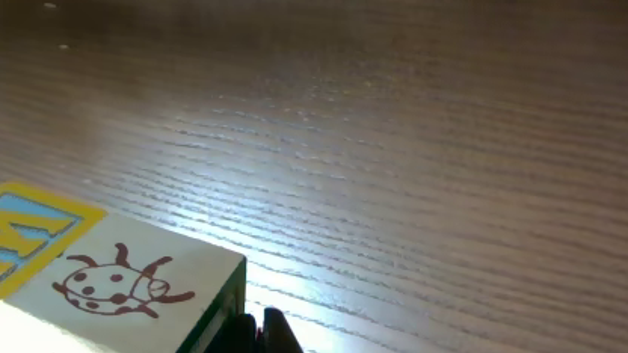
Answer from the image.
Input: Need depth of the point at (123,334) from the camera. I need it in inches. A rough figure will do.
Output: about 3 inches
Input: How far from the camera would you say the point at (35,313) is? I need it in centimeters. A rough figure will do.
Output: about 8 centimeters
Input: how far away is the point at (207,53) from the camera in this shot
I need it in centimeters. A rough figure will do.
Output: about 19 centimeters
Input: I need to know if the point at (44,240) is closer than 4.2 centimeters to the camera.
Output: nope
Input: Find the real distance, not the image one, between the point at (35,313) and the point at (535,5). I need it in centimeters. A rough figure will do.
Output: about 17 centimeters
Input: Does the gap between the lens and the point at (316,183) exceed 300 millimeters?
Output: nope
